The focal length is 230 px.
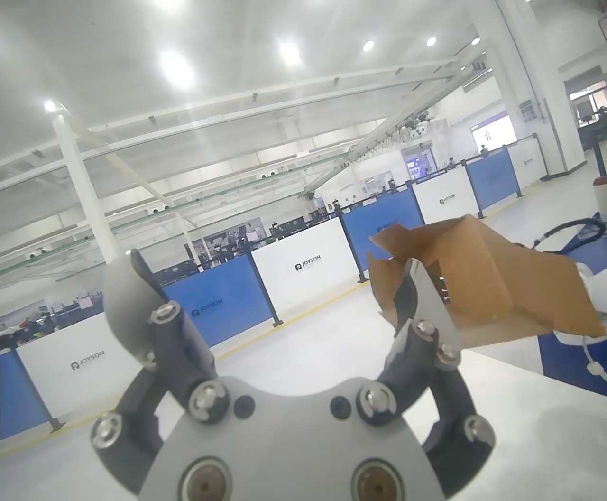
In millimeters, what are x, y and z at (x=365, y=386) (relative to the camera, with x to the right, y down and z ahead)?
(19, 37, 61)

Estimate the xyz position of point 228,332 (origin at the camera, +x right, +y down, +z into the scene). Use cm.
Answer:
(-90.5, 111.2, 308.5)

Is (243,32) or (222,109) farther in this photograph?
(222,109)

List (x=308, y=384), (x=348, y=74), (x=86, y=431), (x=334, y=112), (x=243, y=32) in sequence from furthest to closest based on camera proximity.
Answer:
(x=334, y=112) → (x=348, y=74) → (x=243, y=32) → (x=86, y=431) → (x=308, y=384)

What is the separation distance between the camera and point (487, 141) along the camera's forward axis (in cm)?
525.3

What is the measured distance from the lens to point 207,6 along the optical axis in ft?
8.775

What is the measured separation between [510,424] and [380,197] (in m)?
3.468

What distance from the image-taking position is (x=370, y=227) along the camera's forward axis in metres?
3.498

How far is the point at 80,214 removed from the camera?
419.9cm

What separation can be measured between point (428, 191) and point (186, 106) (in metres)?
4.272

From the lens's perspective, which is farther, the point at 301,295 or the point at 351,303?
the point at 301,295

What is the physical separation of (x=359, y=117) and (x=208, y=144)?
3817 mm

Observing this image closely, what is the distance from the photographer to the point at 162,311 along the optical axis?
74mm

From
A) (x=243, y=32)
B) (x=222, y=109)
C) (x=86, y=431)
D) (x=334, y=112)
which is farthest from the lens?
(x=334, y=112)

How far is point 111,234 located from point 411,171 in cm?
661.8

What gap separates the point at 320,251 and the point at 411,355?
3328mm

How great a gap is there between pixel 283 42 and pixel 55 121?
353.6 centimetres

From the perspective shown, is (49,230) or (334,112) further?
(334,112)

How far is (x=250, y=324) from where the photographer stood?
316.5cm

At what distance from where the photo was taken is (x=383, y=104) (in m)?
5.834

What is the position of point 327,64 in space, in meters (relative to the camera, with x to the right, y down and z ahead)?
(0.625, -3.562, 4.200)

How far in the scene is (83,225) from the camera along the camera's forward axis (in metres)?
4.062

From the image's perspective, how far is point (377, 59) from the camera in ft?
14.878
